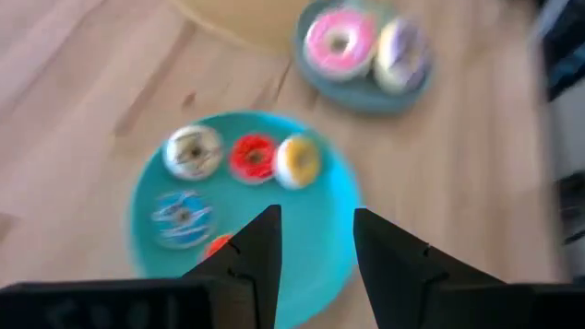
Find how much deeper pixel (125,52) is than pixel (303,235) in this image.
5.4cm
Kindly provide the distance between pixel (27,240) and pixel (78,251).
4.0cm
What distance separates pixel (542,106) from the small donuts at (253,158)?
53.2cm
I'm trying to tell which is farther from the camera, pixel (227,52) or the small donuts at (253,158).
pixel (227,52)
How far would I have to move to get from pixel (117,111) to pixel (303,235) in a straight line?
23.4cm
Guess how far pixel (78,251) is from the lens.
25.1cm
